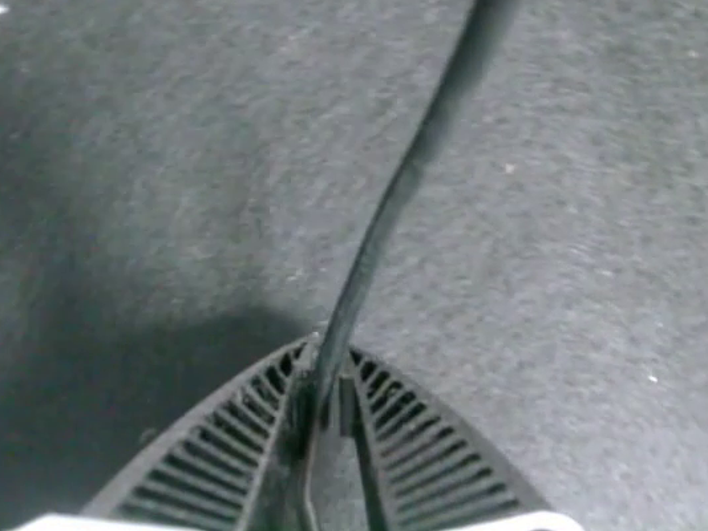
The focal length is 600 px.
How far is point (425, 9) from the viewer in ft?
0.515

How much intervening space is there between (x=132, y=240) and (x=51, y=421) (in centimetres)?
4.7

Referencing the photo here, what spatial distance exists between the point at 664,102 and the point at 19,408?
0.176 metres

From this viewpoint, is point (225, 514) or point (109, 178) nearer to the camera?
point (225, 514)

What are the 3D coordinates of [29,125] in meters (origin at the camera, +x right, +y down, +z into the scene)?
(-0.084, -0.036, 0.155)

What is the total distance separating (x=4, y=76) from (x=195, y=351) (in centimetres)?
9.0

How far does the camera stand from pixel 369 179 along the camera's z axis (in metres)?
0.151

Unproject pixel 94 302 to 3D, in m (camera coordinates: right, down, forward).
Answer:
(-0.065, 0.009, 0.151)

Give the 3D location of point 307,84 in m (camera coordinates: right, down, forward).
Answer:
(-0.012, -0.047, 0.155)

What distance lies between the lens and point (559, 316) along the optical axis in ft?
0.482

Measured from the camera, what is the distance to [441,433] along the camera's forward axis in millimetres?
98

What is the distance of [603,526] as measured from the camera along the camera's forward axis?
138mm

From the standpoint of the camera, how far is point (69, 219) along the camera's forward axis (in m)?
0.152

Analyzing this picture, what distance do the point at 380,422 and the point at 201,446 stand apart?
0.097 ft

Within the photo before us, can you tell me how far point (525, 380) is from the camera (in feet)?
0.468

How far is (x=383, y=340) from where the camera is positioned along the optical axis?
14.5 centimetres

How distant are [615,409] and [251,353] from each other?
0.085 metres

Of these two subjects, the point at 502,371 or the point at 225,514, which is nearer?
the point at 225,514

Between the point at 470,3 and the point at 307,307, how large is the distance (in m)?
0.090

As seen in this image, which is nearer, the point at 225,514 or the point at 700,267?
the point at 225,514

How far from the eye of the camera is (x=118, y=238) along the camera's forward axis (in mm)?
151
